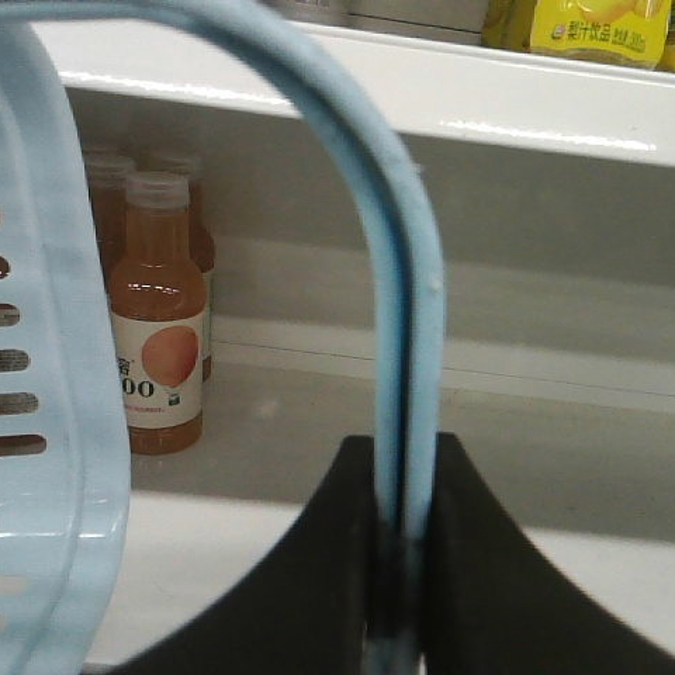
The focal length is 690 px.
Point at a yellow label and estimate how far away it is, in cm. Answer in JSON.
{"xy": [578, 28], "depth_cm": 33.6}
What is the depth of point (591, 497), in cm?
50.2
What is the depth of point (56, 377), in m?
0.23
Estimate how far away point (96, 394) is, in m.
0.24
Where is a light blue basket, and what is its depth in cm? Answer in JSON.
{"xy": [47, 509], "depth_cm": 24.5}
